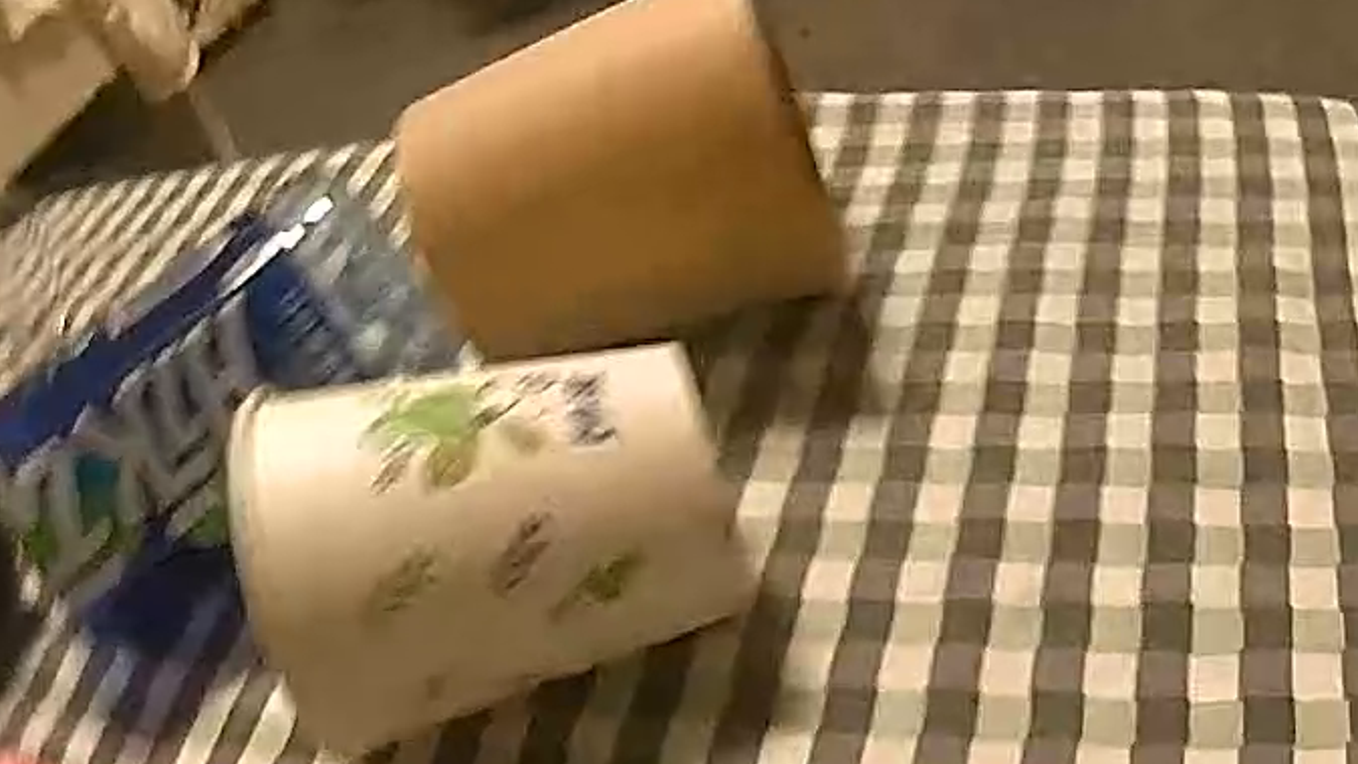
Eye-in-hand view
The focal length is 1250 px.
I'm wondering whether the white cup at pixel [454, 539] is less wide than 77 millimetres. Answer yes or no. yes
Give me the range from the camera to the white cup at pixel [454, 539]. I'd say 19.5 centimetres.
